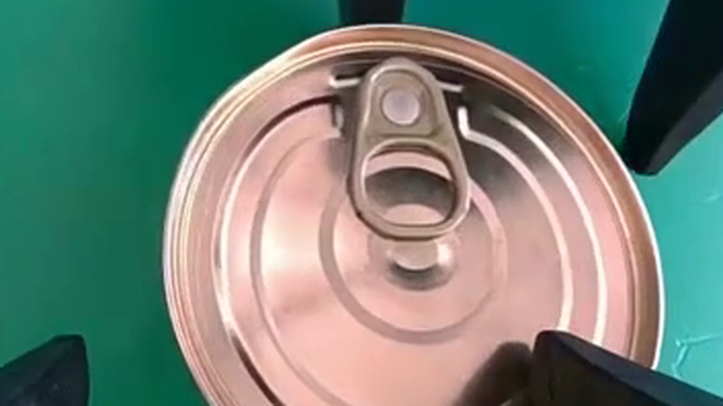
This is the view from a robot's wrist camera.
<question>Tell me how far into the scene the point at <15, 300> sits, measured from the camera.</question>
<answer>127 mm, roughly.</answer>
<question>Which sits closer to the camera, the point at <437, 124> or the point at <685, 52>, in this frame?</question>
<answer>The point at <437, 124> is closest.</answer>
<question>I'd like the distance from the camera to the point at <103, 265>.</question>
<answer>Around 135 mm.</answer>
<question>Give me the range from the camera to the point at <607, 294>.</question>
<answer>It's 125 mm away.</answer>
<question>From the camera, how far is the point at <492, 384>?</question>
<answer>Maybe 118 mm.</answer>
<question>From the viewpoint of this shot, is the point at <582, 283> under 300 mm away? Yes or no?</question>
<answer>Yes.</answer>
